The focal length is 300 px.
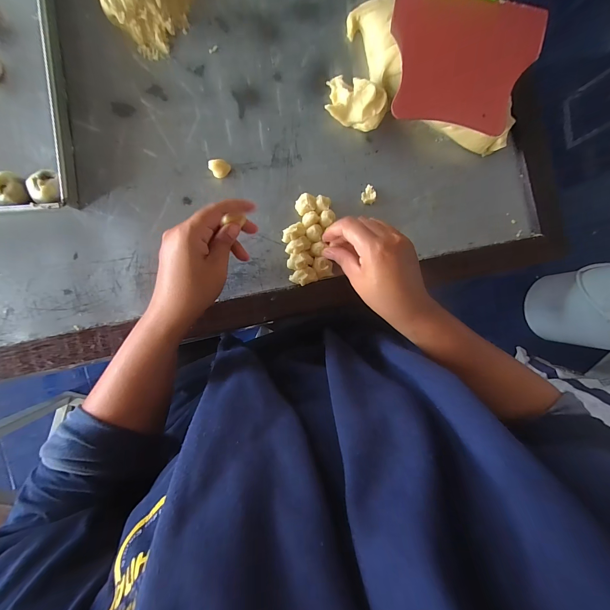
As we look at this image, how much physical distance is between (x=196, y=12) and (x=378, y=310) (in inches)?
16.74

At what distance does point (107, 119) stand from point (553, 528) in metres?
0.519

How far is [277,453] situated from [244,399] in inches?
2.53

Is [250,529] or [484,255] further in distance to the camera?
[484,255]

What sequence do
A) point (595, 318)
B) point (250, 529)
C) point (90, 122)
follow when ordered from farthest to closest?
point (595, 318) → point (90, 122) → point (250, 529)

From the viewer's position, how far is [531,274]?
3.937ft

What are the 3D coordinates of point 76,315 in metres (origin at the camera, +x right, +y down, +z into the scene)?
(-0.262, 0.012, 0.345)

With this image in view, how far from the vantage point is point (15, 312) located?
33.6 cm

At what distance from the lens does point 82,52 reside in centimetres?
35.8

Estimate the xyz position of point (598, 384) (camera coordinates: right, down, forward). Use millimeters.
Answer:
(932, 251, 954)

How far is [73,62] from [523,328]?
147.6 centimetres

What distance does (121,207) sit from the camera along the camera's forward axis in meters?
0.356

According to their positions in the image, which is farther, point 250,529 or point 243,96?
point 243,96

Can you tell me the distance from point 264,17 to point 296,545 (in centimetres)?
53.6

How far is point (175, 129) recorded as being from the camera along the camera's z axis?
1.194ft

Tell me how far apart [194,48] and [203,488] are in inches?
18.54

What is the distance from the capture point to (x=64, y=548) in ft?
0.720

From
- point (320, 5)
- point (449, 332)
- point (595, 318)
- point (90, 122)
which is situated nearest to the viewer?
point (449, 332)

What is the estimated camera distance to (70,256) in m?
0.347

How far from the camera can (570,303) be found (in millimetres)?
1038

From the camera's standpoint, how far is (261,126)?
37.7 cm

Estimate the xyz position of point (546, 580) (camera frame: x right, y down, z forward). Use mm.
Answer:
(105, 119, 130)

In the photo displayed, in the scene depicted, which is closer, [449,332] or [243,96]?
[449,332]
